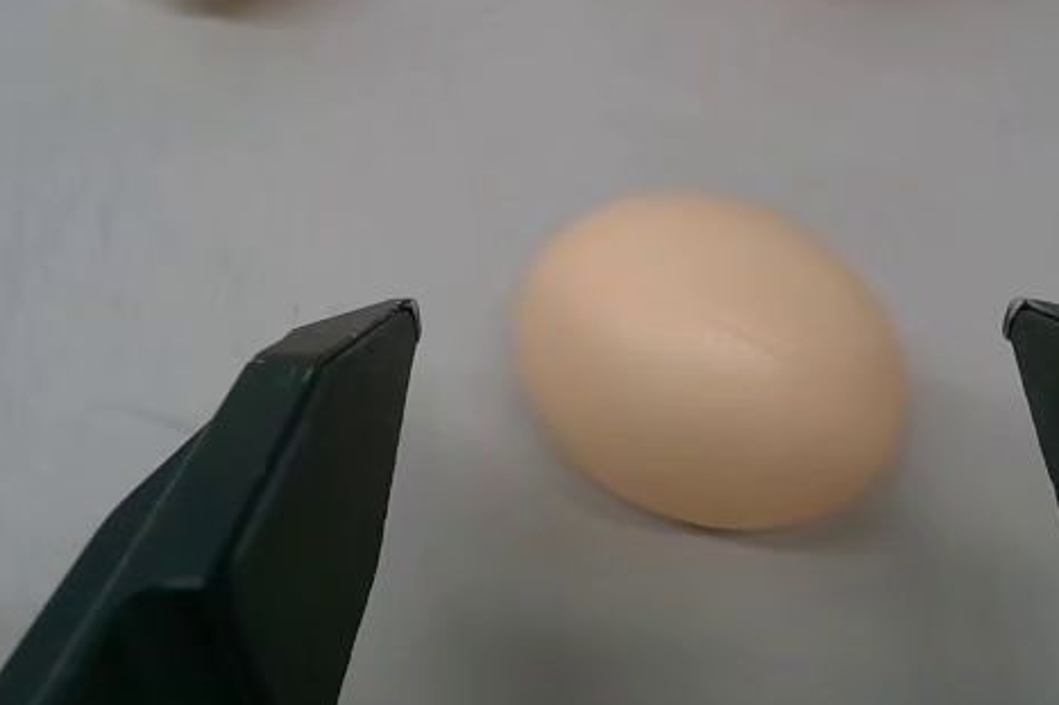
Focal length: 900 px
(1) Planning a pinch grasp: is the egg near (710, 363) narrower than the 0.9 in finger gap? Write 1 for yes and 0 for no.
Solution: 0
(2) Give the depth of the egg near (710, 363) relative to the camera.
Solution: Roughly 10.3 cm
